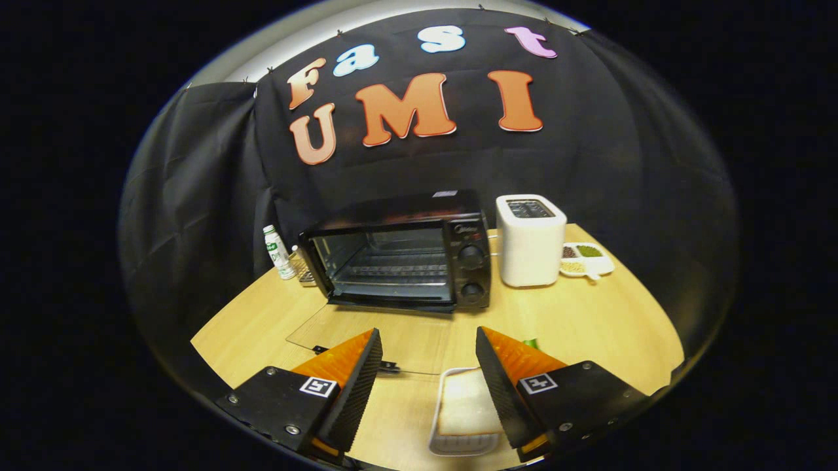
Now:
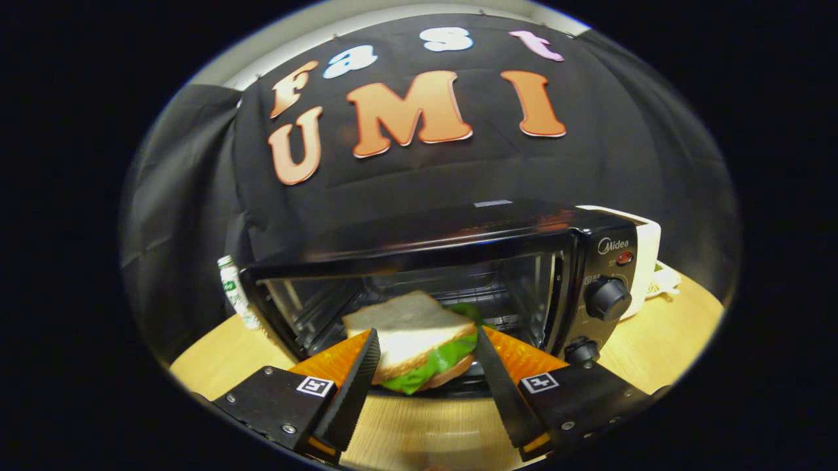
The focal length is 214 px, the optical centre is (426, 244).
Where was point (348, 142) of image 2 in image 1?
[358, 133]
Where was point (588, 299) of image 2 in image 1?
[459, 253]
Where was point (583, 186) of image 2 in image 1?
[554, 174]
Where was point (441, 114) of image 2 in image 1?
[431, 112]
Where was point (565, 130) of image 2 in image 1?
[542, 125]
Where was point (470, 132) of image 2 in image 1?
[454, 128]
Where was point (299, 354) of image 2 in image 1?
[326, 283]
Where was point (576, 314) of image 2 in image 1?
[454, 261]
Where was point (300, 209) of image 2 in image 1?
[320, 184]
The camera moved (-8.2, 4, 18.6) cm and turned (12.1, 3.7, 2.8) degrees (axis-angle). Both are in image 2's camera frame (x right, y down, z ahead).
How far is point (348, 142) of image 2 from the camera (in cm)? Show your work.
In image 1: (358, 133)
Lens distortion: too large to triangulate
Depth by eye ≈ 53.2 cm
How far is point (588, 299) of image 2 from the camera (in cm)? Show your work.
In image 1: (459, 253)
Lens distortion: too large to triangulate
Depth by eye ≈ 10.4 cm
